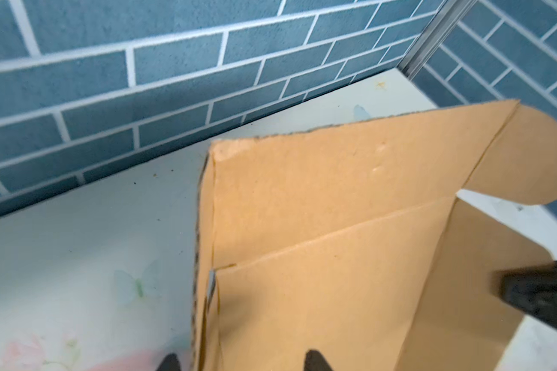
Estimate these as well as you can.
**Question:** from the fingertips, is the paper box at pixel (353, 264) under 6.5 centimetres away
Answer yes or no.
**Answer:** no

